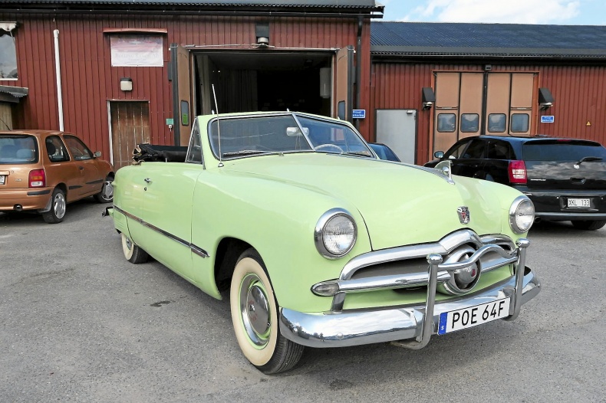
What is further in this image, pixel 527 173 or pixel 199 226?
pixel 527 173

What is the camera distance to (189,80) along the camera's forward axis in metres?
12.0

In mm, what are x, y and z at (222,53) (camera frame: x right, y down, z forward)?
(-2234, -4137, 13250)

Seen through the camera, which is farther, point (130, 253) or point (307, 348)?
point (130, 253)

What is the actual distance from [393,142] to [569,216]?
8549mm

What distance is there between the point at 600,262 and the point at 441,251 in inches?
154

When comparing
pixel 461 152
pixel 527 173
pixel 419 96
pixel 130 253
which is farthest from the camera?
pixel 419 96

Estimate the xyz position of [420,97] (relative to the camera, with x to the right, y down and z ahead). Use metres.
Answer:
(3.64, -3.21, 14.68)

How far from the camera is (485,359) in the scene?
9.64 feet

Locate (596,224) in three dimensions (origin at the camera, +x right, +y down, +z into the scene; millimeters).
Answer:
(4429, 342, 7176)

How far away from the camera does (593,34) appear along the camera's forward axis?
1875cm

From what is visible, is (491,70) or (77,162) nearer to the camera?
(77,162)

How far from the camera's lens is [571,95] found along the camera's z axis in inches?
604

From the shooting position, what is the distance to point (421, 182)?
2779 millimetres

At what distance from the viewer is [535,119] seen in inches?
597

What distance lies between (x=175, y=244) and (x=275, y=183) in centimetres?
125

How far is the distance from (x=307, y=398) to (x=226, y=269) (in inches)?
41.8

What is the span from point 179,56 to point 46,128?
4.85 metres

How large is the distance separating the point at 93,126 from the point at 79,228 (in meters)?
6.51

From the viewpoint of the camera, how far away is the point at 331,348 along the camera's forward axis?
3.07m

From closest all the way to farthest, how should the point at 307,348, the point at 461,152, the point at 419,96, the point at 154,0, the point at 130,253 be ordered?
1. the point at 307,348
2. the point at 130,253
3. the point at 461,152
4. the point at 154,0
5. the point at 419,96

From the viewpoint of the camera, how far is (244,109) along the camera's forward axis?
21.2m

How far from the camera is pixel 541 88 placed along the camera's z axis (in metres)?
15.0
